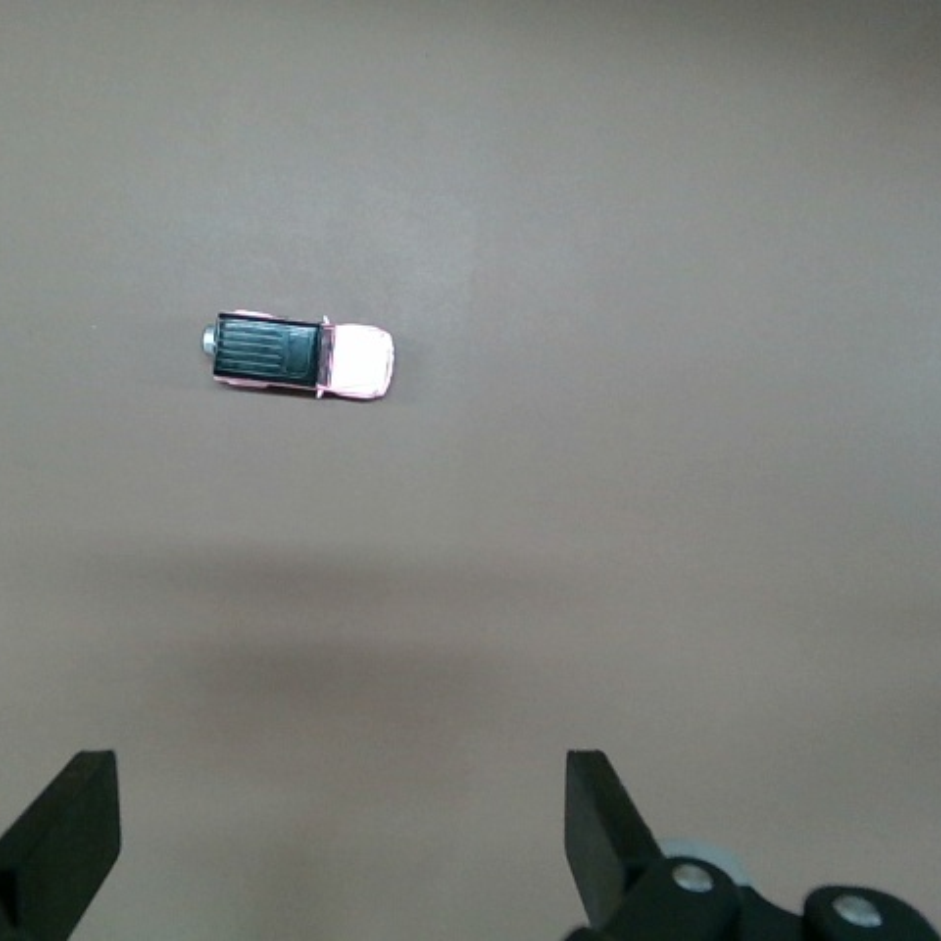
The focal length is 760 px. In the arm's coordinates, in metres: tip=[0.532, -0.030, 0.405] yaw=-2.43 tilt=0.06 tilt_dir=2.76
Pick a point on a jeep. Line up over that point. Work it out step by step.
Jeep: pixel (302, 355)
Where the gripper would land: (362, 482)
Error right in the image: about -0.039 m
Error up in the image: about 0.094 m
Image right, in the arm's axes = (cos(yaw), sin(yaw)) = (cos(-2.43), sin(-2.43)) = (-0.757, -0.653)
Image up, in the arm's axes = (-sin(yaw), cos(yaw)) = (0.653, -0.757)
Move = error right * image right + error up * image up = -0.039 * (-0.757, -0.653) + 0.094 * (0.653, -0.757) = (0.091, -0.046) m
Goal = tip + move = (0.532, -0.030) + (0.091, -0.046) = (0.623, -0.076) m
Distance to move = sqrt(0.091^2 + (-0.046)^2) = 0.102 m
Lined up before the move (within 0.02 m)? 0.102 >= 0.02, so no
